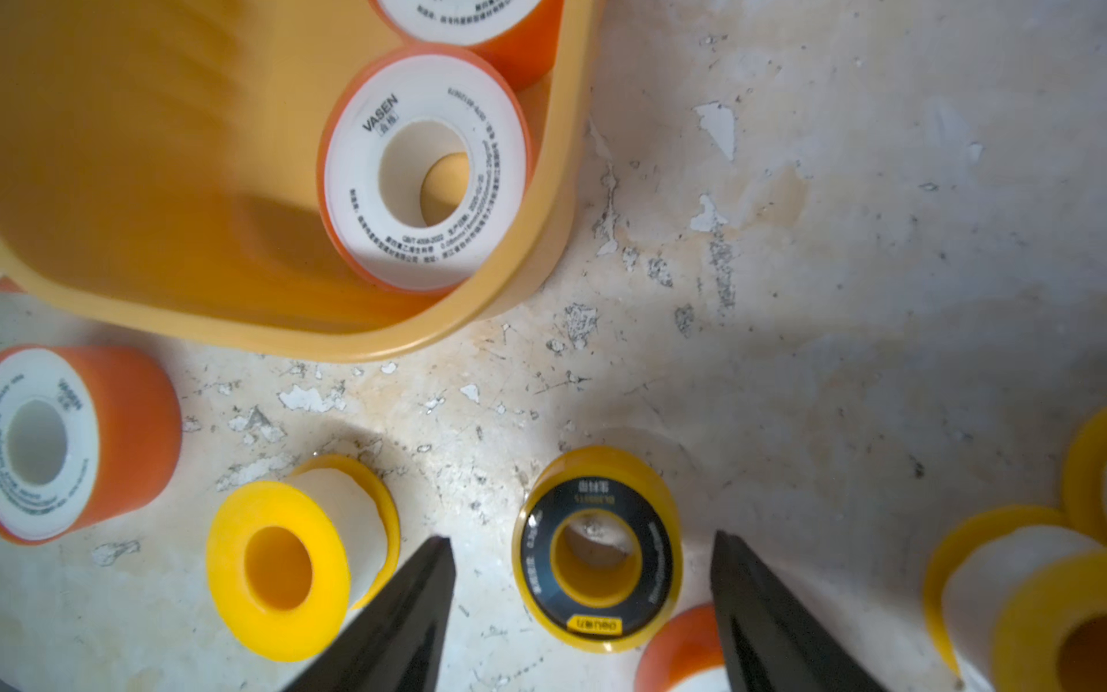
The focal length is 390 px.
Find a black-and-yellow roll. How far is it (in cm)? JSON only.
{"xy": [601, 609], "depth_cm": 12.2}
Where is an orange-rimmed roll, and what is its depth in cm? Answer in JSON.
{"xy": [113, 467], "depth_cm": 14.5}
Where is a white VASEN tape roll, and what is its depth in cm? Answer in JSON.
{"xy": [428, 104], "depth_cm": 11.6}
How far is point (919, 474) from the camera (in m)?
0.122
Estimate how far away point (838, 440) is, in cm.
12.5
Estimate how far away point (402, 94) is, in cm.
11.6
